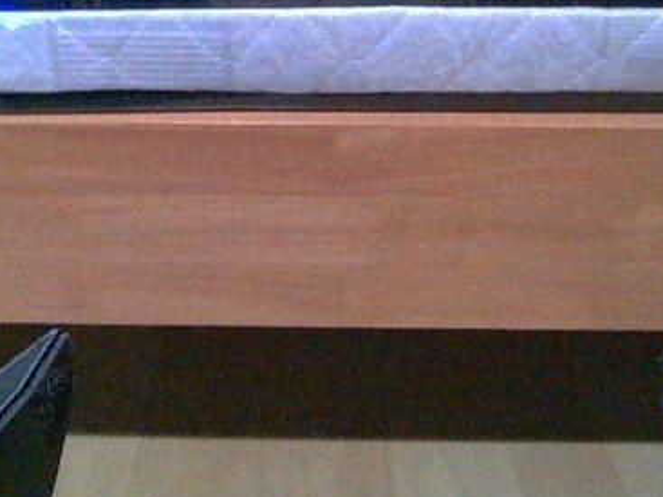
the rail lateral displacement:
7 mm left
TCP to the rail along tool axis:
334 mm
